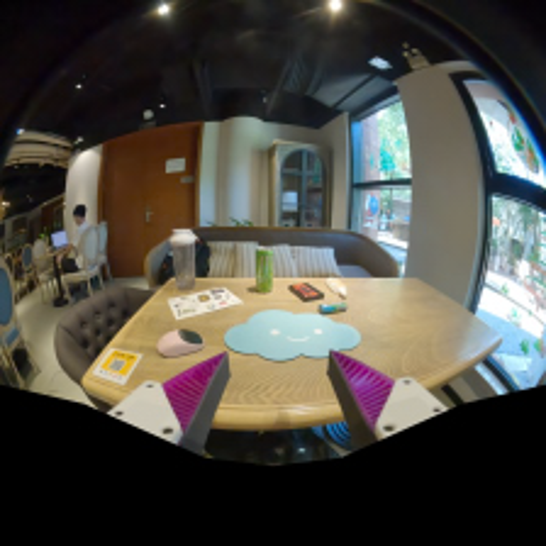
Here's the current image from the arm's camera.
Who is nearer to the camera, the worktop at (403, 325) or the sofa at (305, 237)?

That's the worktop.

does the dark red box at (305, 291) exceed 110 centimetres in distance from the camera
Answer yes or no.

no

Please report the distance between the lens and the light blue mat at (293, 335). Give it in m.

The light blue mat at (293, 335) sits about 0.483 metres away.

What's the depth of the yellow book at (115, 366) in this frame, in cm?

That's 31.6 centimetres.

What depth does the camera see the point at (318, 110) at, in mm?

About 2534 millimetres from the camera.

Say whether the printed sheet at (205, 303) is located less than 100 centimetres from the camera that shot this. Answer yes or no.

yes

